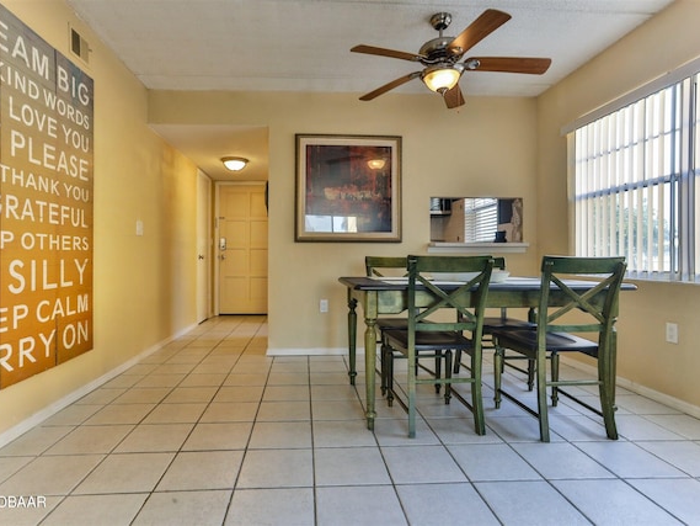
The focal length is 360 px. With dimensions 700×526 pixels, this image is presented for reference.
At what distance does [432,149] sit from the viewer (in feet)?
11.3

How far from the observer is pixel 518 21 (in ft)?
7.87

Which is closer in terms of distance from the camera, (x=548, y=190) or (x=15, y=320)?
(x=15, y=320)

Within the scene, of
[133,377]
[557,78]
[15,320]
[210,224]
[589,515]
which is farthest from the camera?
[210,224]

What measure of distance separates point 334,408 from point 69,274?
5.79ft

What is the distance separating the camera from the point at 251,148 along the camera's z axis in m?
3.82

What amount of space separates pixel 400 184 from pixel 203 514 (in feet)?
9.44

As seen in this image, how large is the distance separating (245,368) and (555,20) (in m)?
3.30

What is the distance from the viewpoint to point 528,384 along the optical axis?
8.11ft

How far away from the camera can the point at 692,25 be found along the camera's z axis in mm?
2089

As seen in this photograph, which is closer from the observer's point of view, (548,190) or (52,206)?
(52,206)

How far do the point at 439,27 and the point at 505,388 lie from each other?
2.44 metres

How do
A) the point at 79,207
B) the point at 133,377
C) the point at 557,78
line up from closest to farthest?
the point at 79,207 → the point at 133,377 → the point at 557,78

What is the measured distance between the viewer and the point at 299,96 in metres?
3.29

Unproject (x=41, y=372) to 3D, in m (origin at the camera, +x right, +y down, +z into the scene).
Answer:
(-1.66, 0.59, 1.88)

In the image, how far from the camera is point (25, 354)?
175 centimetres

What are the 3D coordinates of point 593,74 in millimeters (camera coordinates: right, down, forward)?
(1880, -1455, 2830)

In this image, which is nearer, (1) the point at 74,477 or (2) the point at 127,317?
(1) the point at 74,477

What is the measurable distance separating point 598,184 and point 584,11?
3.86 ft

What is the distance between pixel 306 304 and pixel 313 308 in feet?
0.22

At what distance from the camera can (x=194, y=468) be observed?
1.47 metres

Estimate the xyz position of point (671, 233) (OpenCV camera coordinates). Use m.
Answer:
(1.92, -0.18, 2.20)

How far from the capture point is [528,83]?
3216 millimetres
